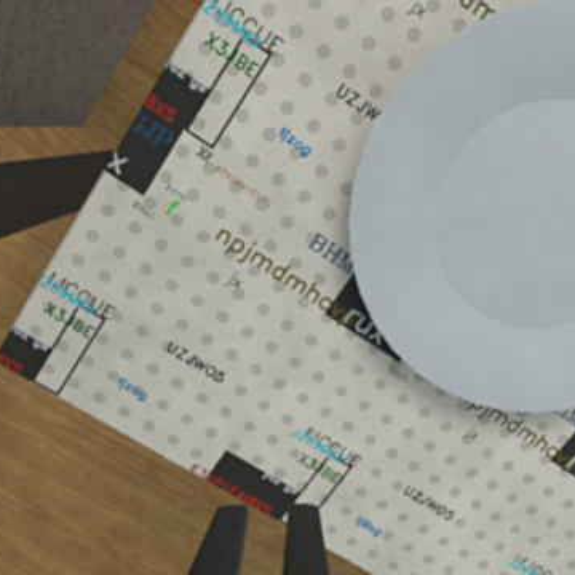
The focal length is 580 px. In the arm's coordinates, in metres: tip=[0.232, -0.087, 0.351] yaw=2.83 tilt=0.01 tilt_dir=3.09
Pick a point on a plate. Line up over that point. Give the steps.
Plate: at (556, 205)
Spot straight below the gripper: (300, 241)
Offset right in the image ≈ 0.159 m
Offset up in the image ≈ 0.023 m
Image right, in the arm's axes = (cos(yaw), sin(yaw)) = (cos(2.83), sin(2.83)) = (-0.952, 0.307)
Image up, in the arm's axes = (-sin(yaw), cos(yaw)) = (-0.307, -0.952)
Move = offset right × image right + offset up × image up = 0.159 × (-0.952, 0.307) + 0.023 × (-0.307, -0.952) = (-0.158, 0.027) m
Goal = tip + move = (0.232, -0.087) + (-0.158, 0.027) = (0.074, -0.060) m
Length of the move = √((-0.158)² + 0.027²) = 0.160 m
Lined up to begin with (within 0.02 m)? 0.160 ≥ 0.02, so no
